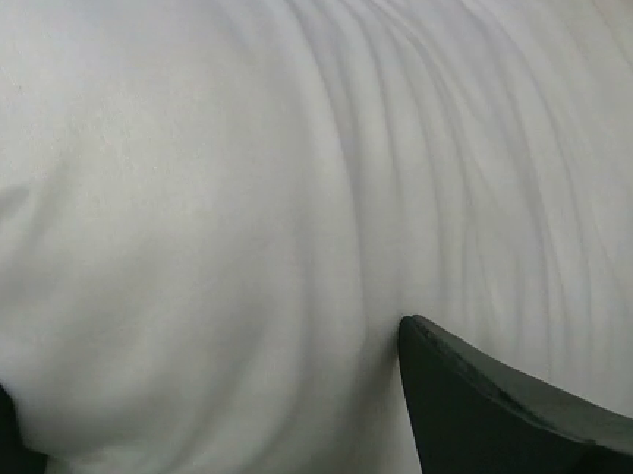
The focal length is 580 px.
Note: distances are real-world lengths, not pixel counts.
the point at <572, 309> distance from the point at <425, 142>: 76 mm
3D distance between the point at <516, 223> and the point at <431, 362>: 64 mm
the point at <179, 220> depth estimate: 102 mm
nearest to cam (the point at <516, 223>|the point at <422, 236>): The point at <422, 236>
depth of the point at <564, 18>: 198 mm
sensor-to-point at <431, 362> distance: 123 mm
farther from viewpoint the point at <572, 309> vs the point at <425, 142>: The point at <572, 309>
